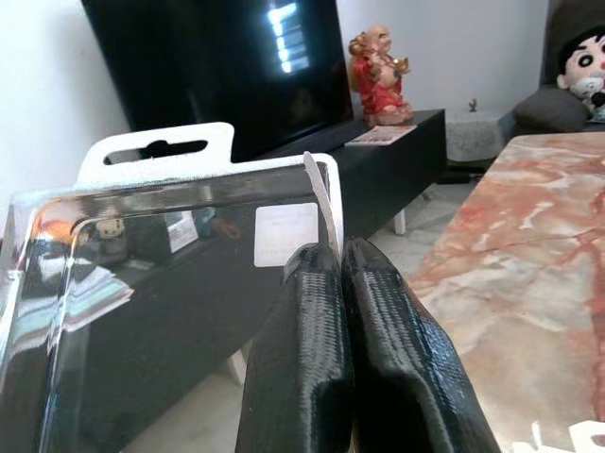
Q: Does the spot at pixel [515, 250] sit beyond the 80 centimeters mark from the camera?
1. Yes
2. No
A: 2
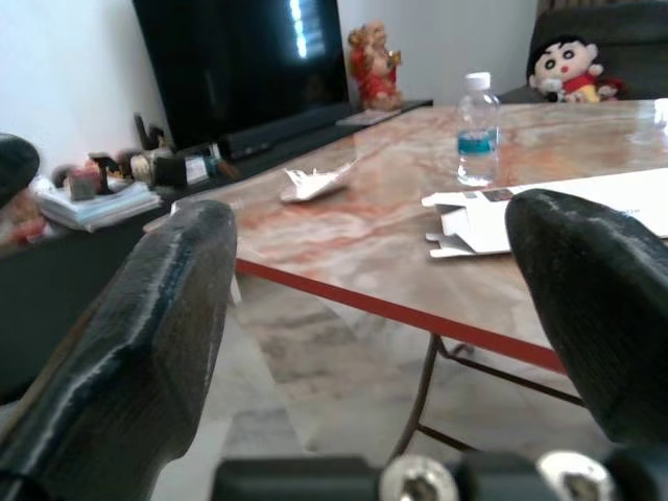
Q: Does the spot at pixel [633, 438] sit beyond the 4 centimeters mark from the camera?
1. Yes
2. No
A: 1
